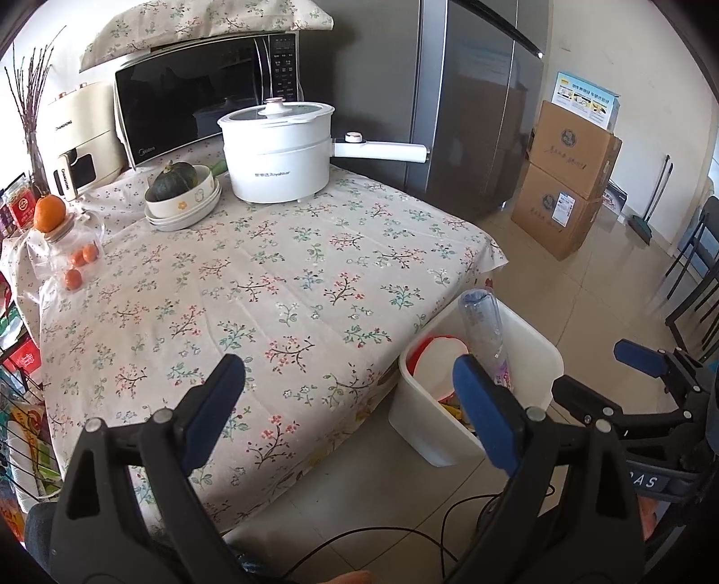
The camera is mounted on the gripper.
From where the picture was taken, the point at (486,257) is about 46.9 cm away.
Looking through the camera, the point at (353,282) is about 37.7 cm away.
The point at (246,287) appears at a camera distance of 36.8 cm.
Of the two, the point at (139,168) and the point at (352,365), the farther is the point at (139,168).
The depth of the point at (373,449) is 48.6 cm.
